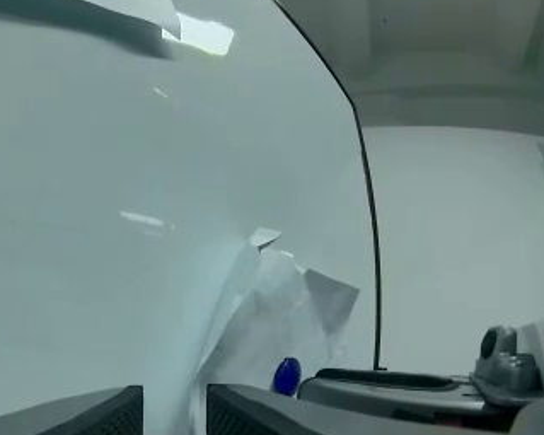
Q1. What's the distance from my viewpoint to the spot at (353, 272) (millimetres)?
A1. Around 343 millimetres

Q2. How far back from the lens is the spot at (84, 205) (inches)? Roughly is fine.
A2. Around 3 inches

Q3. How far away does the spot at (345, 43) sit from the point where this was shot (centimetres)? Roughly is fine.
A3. Around 199 centimetres

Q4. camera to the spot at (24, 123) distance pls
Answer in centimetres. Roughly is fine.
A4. Around 7 centimetres

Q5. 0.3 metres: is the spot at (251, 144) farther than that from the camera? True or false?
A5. False

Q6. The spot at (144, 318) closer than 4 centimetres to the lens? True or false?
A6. False

